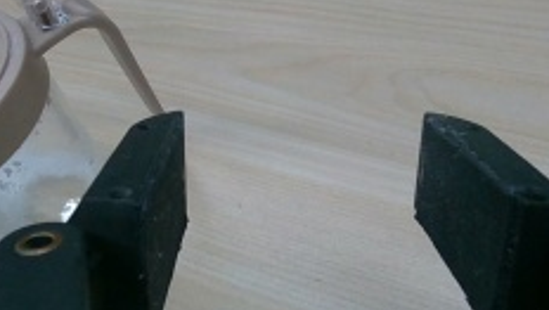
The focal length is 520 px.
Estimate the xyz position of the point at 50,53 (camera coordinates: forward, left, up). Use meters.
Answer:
(0.300, 0.134, 0.061)

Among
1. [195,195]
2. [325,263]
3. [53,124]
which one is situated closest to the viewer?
[53,124]

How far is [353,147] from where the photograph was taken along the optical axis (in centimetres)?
22.8

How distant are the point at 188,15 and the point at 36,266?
0.858ft

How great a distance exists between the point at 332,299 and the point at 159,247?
0.121 m

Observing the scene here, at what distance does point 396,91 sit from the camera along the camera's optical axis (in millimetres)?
244

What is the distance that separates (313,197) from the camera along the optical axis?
21.5 cm

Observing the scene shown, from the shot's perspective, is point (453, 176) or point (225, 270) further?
point (225, 270)

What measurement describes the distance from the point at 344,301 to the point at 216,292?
47 millimetres

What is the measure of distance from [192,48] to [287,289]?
151mm

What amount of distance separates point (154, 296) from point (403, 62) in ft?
0.679

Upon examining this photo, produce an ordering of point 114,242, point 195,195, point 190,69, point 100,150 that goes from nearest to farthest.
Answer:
point 114,242
point 195,195
point 100,150
point 190,69

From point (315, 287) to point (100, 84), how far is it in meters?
0.164

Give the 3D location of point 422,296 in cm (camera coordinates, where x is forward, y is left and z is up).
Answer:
(18.5, -5.1, -4.9)

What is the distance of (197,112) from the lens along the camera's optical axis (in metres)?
0.253

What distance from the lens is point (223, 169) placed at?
0.230 metres

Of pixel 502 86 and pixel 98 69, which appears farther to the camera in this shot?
pixel 98 69

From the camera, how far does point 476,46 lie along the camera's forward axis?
255 millimetres

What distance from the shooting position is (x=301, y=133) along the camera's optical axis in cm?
23.7

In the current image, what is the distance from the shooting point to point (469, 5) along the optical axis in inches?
10.80

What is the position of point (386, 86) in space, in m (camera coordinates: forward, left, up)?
(0.247, -0.054, 0.033)

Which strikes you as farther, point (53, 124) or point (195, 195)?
point (195, 195)

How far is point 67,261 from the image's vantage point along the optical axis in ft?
0.207
